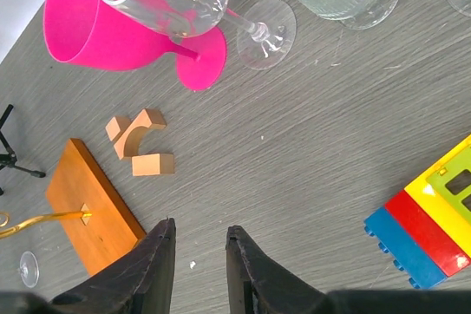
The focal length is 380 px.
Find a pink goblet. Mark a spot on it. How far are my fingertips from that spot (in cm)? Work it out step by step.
Where the fingertips would meet: pixel (199, 228), depth: about 14.9 cm
Pink goblet: pixel (95, 37), depth: about 28.8 cm
Ahead = object depth - fingertip depth = 28.8 - 14.9 = 13.9 cm
Right of the fingertips: about -8.3 cm
Down from the fingertips: about -13.1 cm
Straight-line distance = sqrt(ahead^2 + right^2 + down^2) = sqrt(13.9^2 + (-8.3)^2 + (-13.1)^2) = 20.8 cm
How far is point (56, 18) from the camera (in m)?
0.33
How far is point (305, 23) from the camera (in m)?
0.35
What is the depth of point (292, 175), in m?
0.36
